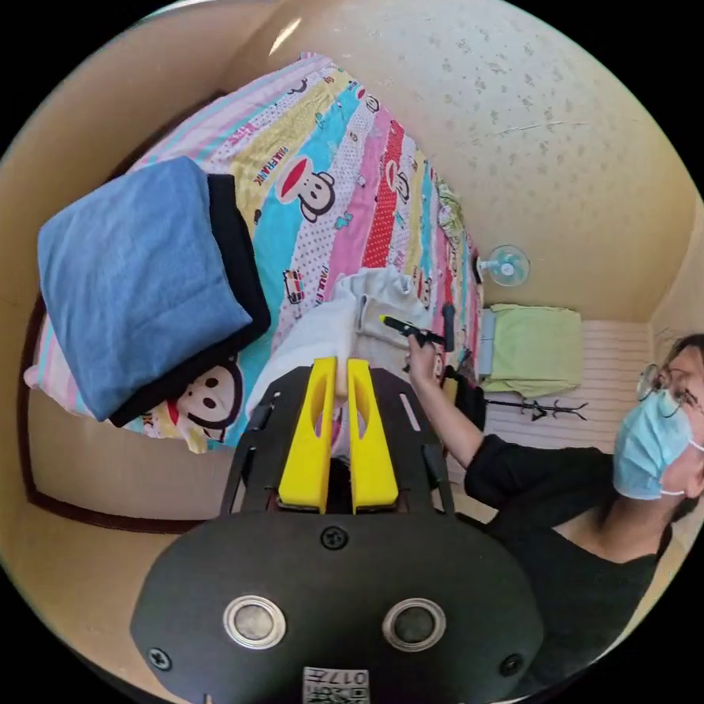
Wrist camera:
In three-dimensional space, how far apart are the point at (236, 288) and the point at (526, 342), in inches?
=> 107.3 inches
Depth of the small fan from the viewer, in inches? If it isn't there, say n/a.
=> 53.2 inches
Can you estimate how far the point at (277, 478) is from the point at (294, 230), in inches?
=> 19.2 inches
